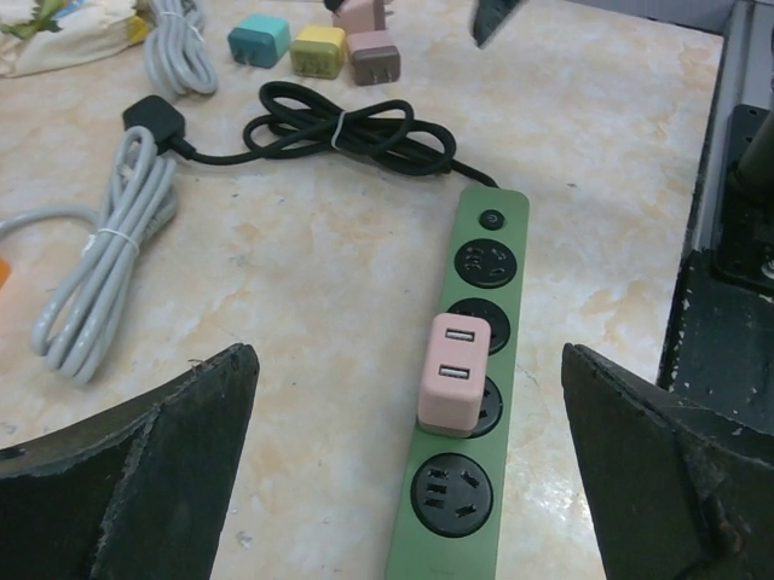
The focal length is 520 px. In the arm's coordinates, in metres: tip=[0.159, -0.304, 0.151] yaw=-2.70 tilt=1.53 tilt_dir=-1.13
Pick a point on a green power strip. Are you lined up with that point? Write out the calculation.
Green power strip: at (450, 500)
Spot straight below the gripper: (410, 481)
Gap right in the picture ≈ 0.018 m
Gap up in the picture ≈ -0.009 m
Picture right, in the arm's axes = (cos(yaw), sin(yaw)) = (cos(-2.70), sin(-2.70)) = (-0.904, -0.427)
Picture up, in the arm's axes = (-sin(yaw), cos(yaw)) = (0.427, -0.904)
Move = gap right × picture right + gap up × picture up = 0.018 × (-0.904, -0.427) + (-0.009) × (0.427, -0.904) = (-0.020, 0.000) m
Goal = tip + move = (0.159, -0.304) + (-0.020, 0.000) = (0.139, -0.304) m
Length of the move = √((-0.020)² + 0.000²) = 0.02000 m
Lined up (within 0.02 m)? 0.02000 ≥ 0.02, so no
